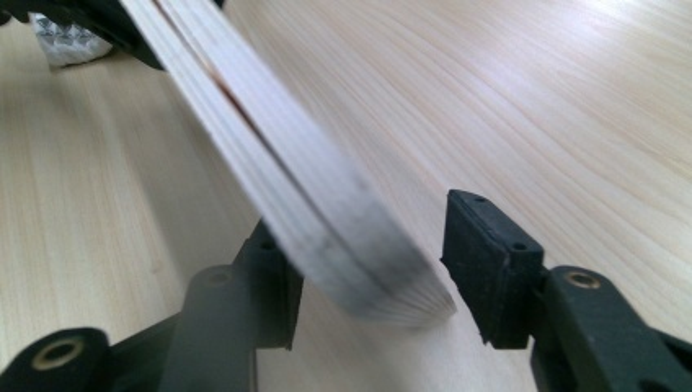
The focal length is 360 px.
Prompt: If I'm looking through this camera, how far away is the surface at (545, 169)?
Response: 19.1 cm.

Prompt: How far does the surface at (436, 98) lie from the point of view of this shot?
Response: 22.3 cm.

Prompt: Compute the norm of the vector from the surface at (17, 89) to the surface at (415, 239).
Response: 27.8 cm.

Prompt: what depth is the surface at (508, 373) at
Response: 13.6 cm.

